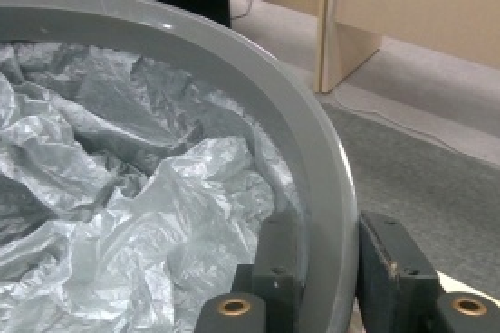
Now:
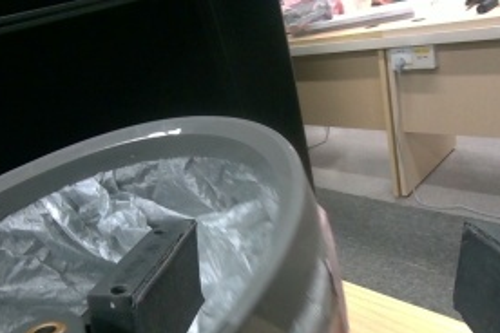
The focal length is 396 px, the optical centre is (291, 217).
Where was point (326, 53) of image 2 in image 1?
out of view
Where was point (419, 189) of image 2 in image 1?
[339, 87]
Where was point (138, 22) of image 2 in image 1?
out of view
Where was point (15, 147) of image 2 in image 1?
out of view
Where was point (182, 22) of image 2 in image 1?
out of view
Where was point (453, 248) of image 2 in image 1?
[364, 154]
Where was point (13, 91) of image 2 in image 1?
out of view
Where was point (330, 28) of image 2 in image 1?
out of view
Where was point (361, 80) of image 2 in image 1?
out of view
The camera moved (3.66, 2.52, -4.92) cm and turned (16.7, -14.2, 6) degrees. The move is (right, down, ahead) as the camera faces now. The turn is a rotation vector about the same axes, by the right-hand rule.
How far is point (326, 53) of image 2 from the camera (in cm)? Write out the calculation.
Match in image 1: out of view, so can't triangulate
Estimated depth ~ 172.7 cm
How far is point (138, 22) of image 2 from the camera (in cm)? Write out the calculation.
Match in image 1: out of view, so can't triangulate
Estimated depth ~ 115.6 cm
